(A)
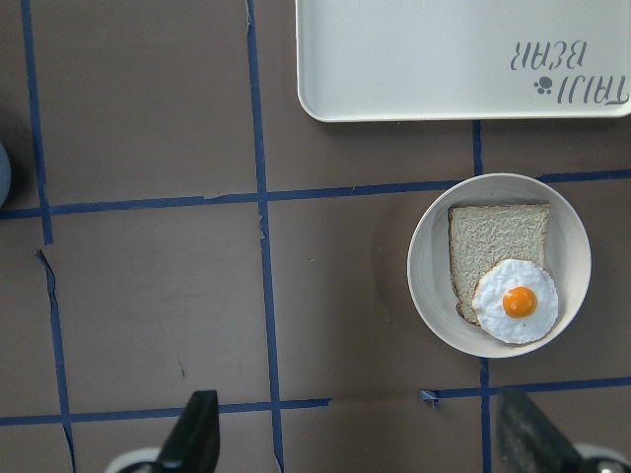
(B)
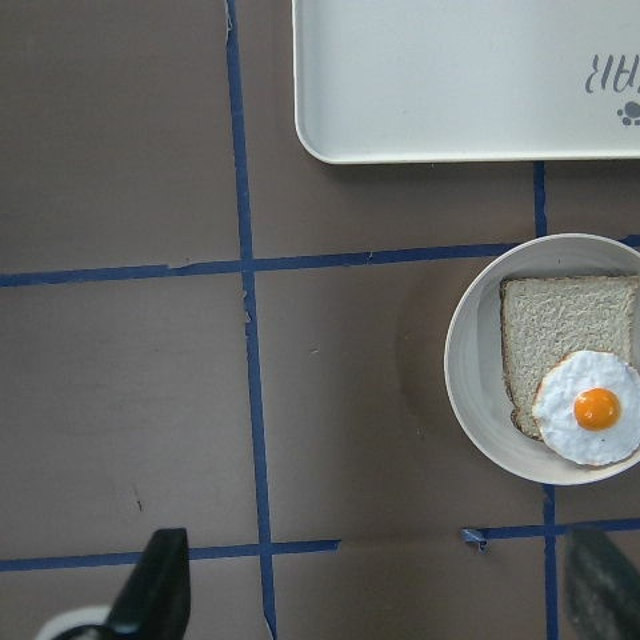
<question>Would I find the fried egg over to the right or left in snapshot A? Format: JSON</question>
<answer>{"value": "right"}</answer>
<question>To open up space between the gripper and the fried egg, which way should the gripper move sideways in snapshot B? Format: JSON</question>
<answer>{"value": "left"}</answer>
